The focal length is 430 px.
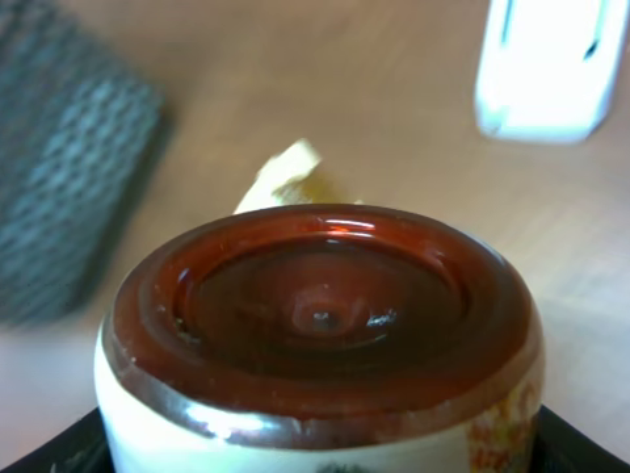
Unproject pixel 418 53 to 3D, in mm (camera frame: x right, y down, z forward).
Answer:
(112, -198, 454)

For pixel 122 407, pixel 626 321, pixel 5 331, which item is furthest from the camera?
pixel 5 331

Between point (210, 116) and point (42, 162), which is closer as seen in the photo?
point (42, 162)

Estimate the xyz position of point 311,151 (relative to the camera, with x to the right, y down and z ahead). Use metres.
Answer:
(-0.003, -0.095, 0.480)

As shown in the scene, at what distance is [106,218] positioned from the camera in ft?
1.840

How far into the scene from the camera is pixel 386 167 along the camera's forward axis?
1.404 feet

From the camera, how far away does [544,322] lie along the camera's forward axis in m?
0.321

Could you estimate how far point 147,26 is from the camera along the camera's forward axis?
2.412 ft

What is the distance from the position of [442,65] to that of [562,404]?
1.084 ft

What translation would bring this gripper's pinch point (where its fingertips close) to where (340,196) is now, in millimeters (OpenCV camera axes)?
(24, -76, 350)

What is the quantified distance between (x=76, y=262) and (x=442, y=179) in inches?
17.83

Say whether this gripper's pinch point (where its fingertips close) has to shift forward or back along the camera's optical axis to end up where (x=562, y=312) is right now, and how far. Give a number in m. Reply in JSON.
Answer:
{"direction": "forward", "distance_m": 0.223}

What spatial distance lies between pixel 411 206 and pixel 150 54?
0.541 meters

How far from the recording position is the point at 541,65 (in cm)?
31.5

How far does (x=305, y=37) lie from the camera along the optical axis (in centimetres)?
54.3

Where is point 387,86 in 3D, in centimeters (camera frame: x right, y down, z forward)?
(7.9, -16.3, 45.8)

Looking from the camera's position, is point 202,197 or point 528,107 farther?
point 202,197

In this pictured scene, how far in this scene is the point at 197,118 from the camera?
594 mm

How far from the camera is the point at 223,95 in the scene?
58.2 cm

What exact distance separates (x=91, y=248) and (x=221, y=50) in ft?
1.077

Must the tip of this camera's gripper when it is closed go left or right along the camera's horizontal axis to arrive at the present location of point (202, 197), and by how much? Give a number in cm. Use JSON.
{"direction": "left", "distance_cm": 14.4}

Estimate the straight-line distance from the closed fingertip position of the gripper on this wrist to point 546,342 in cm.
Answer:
28.5

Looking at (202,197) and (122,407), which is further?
(202,197)

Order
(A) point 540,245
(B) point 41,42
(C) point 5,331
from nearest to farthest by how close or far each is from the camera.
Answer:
(A) point 540,245
(B) point 41,42
(C) point 5,331

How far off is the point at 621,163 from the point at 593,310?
0.121m

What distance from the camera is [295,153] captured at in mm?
490

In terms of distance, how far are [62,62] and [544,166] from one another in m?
0.488
